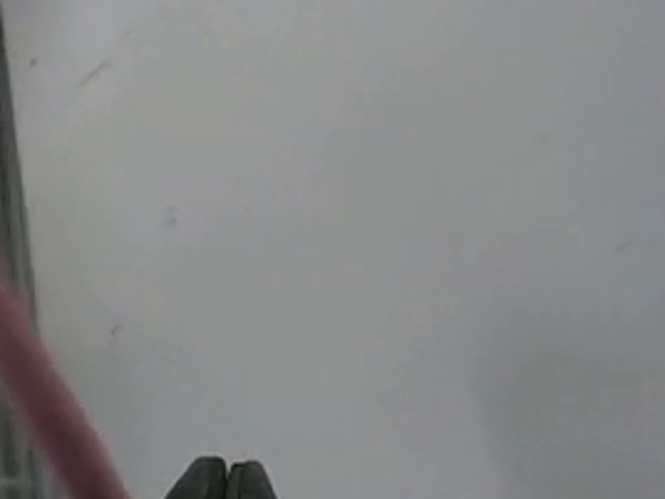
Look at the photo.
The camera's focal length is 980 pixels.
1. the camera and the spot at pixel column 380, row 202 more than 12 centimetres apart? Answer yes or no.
Yes.
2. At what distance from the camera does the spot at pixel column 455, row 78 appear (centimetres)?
About 23.0 centimetres from the camera.
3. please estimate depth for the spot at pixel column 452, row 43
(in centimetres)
23.5 centimetres.
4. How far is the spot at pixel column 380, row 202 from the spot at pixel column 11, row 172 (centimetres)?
Roughly 28.7 centimetres.
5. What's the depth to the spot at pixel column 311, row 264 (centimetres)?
Depth: 24.6 centimetres.
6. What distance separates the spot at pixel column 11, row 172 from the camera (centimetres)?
Maybe 46.6 centimetres.
